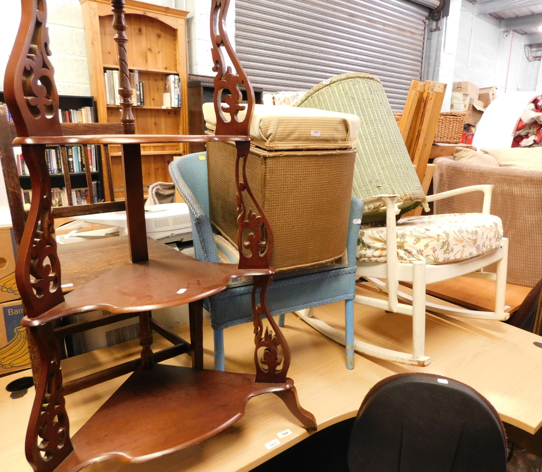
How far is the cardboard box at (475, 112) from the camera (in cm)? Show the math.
Opposite edges: (477, 100), (470, 125)
Physical size ≈ 26.3 cm
Apparent size = √((477 - 470)² + (125 - 100)²) = 26 px
Focal length ≈ 390 px
Distance = focal length · physical size / apparent size = 390 · 26.3 / 26 = 394.5 cm
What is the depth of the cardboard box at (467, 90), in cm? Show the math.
Opposite edges: (452, 83), (479, 92)
Physical size ≈ 31.0 cm
Apparent size = √((479 - 452)² + (92 - 83)²) = 28 px
Distance = focal length · physical size / apparent size = 390 · 31.0 / 28 = 431.8 cm
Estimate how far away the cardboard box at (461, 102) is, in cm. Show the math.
Opposite edges: (460, 92), (460, 111)
Physical size ≈ 17.9 cm
Apparent size = 111 - 92 = 19 px
Distance = focal length · physical size / apparent size = 390 · 17.9 / 19 = 367.4 cm
